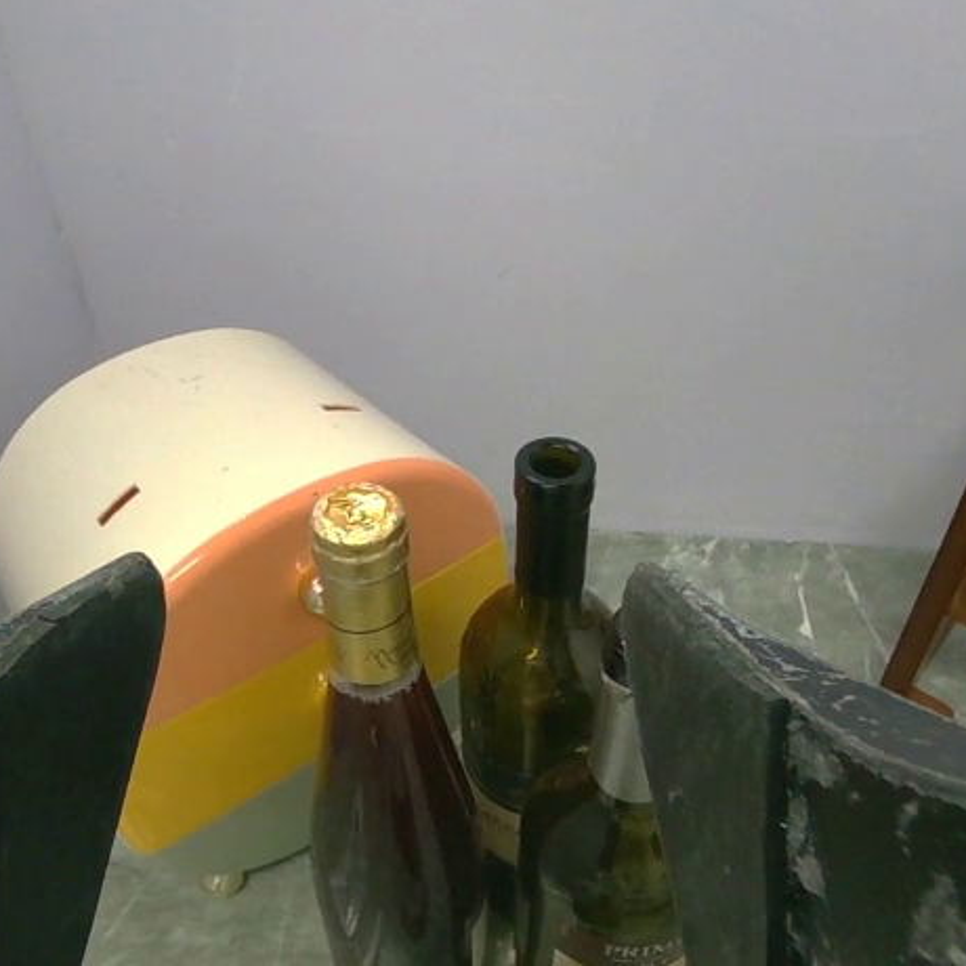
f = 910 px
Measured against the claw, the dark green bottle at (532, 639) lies right.
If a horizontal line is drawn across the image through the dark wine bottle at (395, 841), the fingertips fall above it.
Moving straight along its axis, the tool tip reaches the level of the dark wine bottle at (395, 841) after 0.9 in.
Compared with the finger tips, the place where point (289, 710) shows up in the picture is lower.
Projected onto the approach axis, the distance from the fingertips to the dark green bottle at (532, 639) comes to 3.7 in.
